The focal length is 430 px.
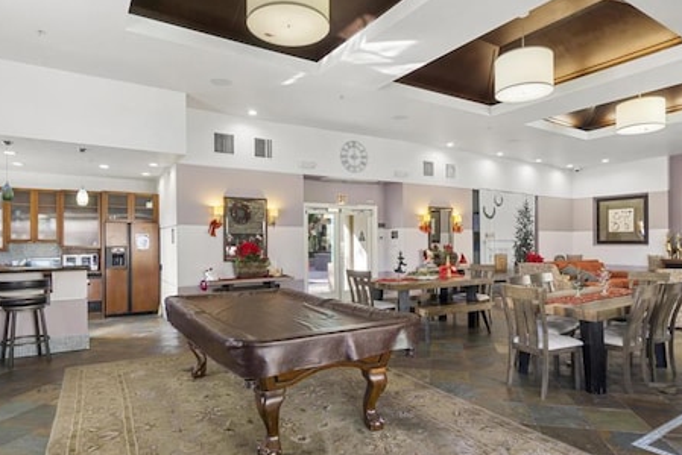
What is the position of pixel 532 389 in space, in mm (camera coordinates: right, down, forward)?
(1790, 1521, 3923)

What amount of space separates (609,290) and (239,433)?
13.6 feet

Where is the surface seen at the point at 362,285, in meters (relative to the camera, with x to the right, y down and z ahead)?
(0.28, 0.79, 5.61)

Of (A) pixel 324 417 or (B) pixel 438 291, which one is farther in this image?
(B) pixel 438 291

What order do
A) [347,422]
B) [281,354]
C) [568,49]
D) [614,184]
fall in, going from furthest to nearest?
1. [614,184]
2. [568,49]
3. [347,422]
4. [281,354]

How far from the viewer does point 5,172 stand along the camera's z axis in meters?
7.74

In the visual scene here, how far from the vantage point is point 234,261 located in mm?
7211

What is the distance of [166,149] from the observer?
20.6 feet

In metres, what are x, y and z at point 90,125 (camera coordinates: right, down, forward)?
(-3.33, -1.35, 5.73)

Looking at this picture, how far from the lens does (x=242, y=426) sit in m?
3.14

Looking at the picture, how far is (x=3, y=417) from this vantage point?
131 inches

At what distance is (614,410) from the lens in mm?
3413

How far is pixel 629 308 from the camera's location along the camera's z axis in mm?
4020

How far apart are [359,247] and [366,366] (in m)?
6.60

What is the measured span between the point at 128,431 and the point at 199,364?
1.24m

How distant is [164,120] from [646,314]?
6.36 meters

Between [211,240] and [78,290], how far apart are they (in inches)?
88.2

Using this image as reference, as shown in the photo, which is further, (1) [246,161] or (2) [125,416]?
(1) [246,161]

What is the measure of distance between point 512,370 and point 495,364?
0.71 m

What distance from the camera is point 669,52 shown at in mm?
5432

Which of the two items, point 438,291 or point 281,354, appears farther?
point 438,291

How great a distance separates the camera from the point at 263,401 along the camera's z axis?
8.51ft

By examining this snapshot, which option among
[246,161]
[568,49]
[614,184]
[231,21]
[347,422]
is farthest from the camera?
[614,184]
